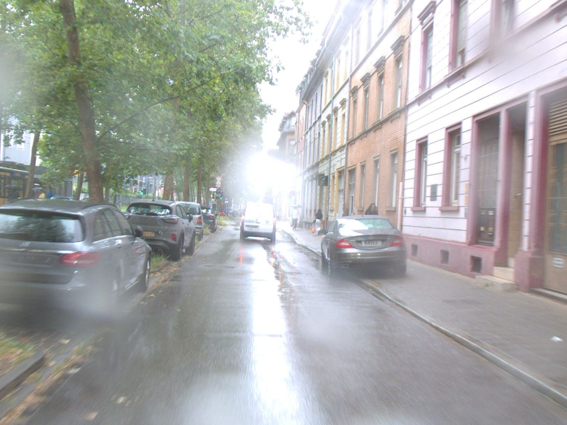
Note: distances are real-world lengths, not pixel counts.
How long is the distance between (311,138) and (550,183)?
1586 inches

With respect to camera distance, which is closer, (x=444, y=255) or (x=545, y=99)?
(x=545, y=99)

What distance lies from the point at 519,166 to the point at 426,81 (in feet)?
23.2

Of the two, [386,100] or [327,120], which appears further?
[327,120]

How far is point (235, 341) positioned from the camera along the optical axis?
287 inches

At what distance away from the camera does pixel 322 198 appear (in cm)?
4385

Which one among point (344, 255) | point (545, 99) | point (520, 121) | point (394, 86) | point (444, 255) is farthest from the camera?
point (394, 86)

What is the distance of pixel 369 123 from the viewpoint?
27139 mm

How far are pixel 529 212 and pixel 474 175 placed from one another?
9.75 feet

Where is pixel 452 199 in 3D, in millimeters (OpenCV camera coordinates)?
(4373, -325, 16442)

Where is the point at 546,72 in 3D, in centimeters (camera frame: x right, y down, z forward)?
(460, -233, 1115)

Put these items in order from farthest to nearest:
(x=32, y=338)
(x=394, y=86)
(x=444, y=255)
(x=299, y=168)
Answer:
1. (x=299, y=168)
2. (x=394, y=86)
3. (x=444, y=255)
4. (x=32, y=338)

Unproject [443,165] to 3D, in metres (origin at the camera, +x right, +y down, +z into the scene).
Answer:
(4.21, -1.17, 16.77)

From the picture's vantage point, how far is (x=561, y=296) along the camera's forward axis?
33.7 feet

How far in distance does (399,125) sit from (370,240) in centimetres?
843

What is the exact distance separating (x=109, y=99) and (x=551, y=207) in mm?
9053

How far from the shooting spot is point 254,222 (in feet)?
98.7

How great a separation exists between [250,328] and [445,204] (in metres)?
9.79

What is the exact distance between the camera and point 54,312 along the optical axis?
717 centimetres

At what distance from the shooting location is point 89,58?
1547 centimetres

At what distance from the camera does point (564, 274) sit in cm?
1065

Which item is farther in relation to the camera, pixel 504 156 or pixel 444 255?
pixel 444 255

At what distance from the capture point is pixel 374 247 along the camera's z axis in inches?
565
